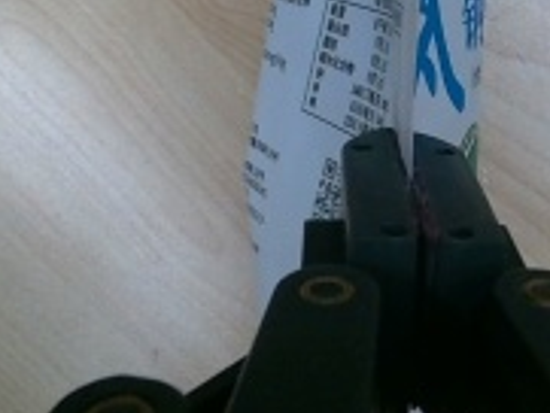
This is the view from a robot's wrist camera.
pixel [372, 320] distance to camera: 6.8 cm.
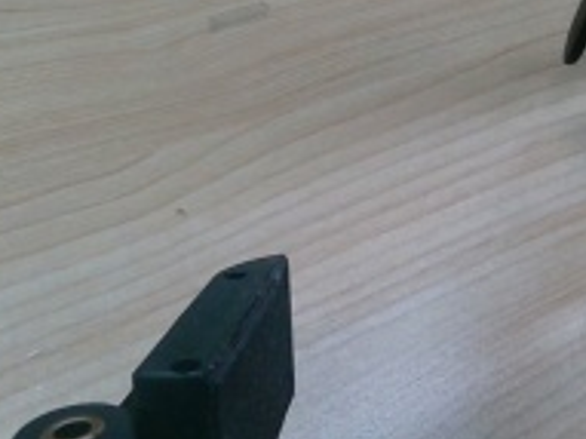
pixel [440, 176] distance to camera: 17.7 cm.
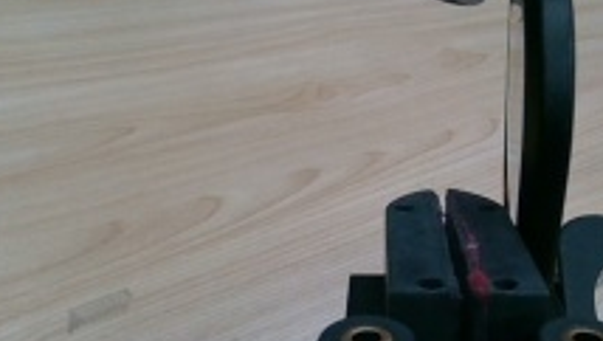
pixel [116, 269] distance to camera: 24.2 cm.
